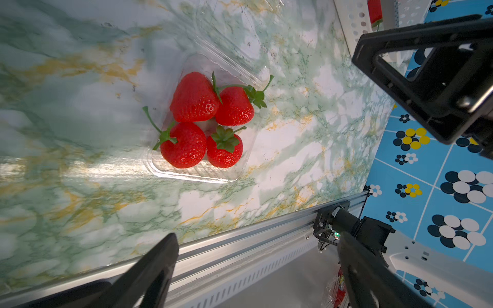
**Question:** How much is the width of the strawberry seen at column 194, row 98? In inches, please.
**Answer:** around 1.7in

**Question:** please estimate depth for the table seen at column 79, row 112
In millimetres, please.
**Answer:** around 126mm

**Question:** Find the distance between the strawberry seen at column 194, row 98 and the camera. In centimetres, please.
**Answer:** around 14.9cm

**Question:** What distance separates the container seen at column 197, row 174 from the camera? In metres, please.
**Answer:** around 0.200m

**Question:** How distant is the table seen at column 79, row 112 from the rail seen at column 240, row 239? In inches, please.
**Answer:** around 9.9in

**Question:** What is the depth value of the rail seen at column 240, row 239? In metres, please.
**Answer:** around 0.281m

